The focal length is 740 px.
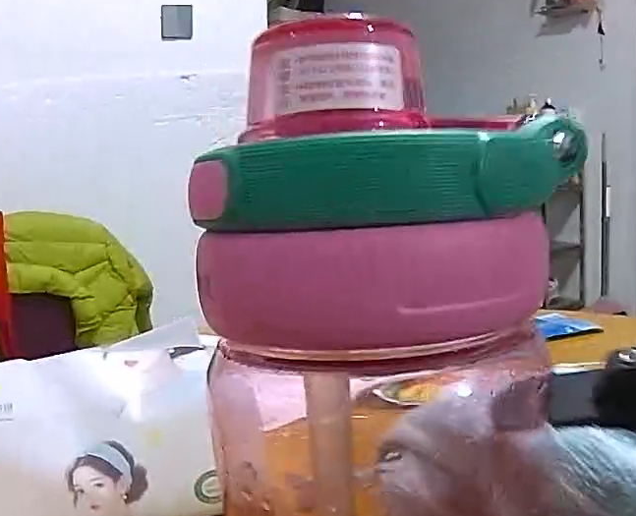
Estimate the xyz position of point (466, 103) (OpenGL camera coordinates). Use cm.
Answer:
(68.4, 75.7, -343.1)

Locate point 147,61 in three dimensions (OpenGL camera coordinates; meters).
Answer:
(-0.428, 0.498, -1.752)

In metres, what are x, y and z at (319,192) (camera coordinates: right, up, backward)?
(0.000, 0.009, -0.098)

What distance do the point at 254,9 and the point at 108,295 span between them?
0.922m

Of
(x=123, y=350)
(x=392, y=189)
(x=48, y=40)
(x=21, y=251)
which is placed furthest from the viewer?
(x=48, y=40)

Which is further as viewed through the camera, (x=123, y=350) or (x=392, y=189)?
(x=123, y=350)

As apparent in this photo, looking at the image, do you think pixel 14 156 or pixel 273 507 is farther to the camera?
pixel 14 156

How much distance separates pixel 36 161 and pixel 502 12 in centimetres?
236.4

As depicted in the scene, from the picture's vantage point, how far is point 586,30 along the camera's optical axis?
114.50 inches

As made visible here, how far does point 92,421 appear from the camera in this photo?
33.5 cm

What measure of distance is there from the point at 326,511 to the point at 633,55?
307.9 centimetres

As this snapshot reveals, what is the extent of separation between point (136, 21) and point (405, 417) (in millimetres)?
1805

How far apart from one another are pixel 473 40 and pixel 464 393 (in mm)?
3494

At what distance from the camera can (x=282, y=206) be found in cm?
10.0

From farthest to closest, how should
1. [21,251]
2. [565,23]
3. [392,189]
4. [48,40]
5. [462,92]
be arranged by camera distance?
[462,92] > [565,23] > [48,40] > [21,251] > [392,189]

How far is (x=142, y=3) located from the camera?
1.737m

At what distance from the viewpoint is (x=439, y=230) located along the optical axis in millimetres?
97

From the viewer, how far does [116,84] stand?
1700 mm

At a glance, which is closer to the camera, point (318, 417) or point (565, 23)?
point (318, 417)

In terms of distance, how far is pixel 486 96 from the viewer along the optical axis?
334.0 centimetres

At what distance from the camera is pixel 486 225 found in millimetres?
99

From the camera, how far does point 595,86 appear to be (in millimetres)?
2910
